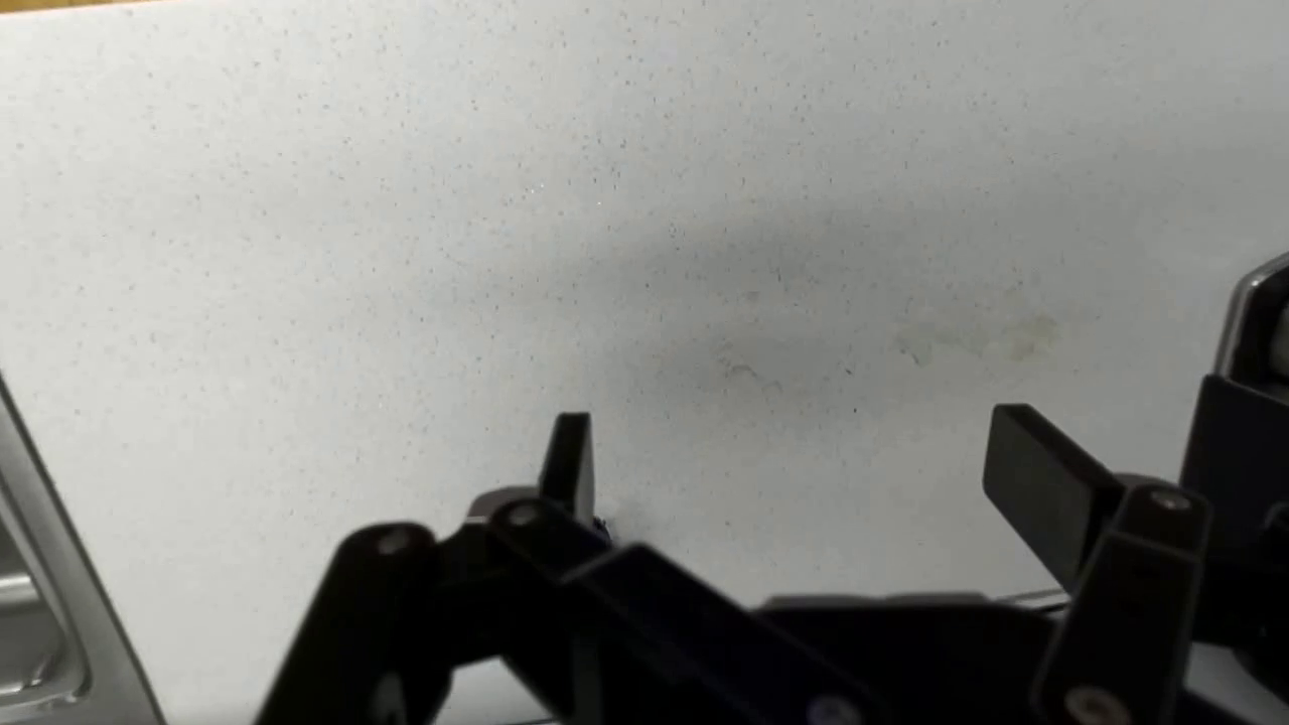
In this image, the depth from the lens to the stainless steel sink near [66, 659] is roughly 61.4 cm.
